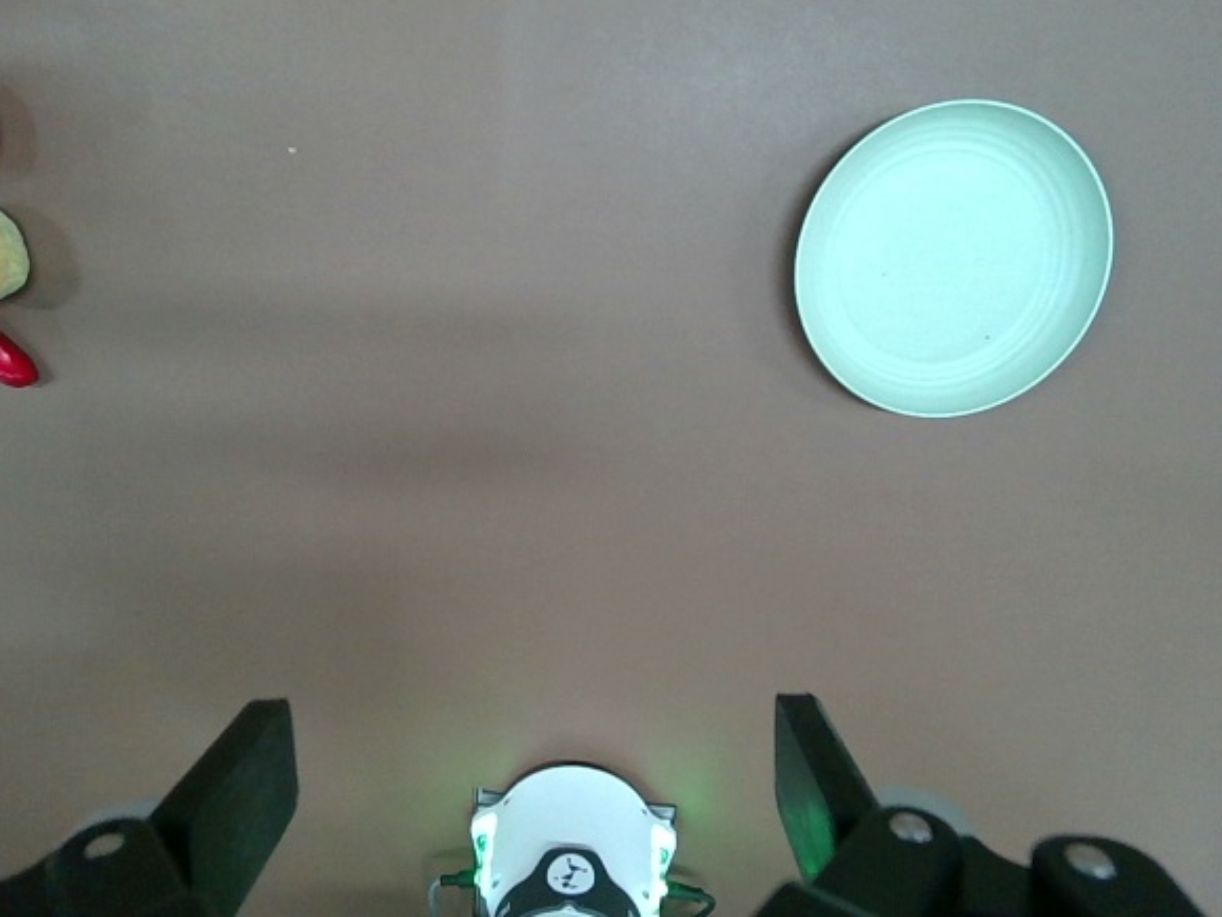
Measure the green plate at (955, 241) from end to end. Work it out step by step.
Actual size ≈ 22.7 cm
Edge pixels: (835, 376), (1072, 139)
Size in the image = √((1072 − 835)² + (376 − 139)²) = 335 px
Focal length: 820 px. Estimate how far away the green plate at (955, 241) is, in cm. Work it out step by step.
Distance from the camera = focal length × actual size ÷ size in the image = 820 × 22.7 ÷ 335 = 55.6 cm
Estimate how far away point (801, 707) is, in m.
0.14
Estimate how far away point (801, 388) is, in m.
0.63
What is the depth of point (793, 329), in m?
0.62
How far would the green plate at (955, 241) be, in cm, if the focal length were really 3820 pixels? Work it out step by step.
Distance from the camera = focal length × actual size ÷ size in the image = 3820 × 22.7 ÷ 335 = 258.8 cm
